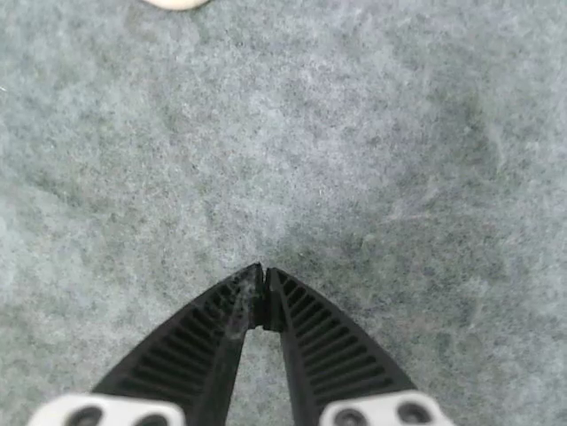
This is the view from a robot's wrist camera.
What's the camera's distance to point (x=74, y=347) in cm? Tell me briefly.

Estimated at 13.9 centimetres.

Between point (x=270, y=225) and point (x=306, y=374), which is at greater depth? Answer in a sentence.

I think point (x=270, y=225).

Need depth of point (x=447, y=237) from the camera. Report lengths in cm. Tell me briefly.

15.6 centimetres or so.

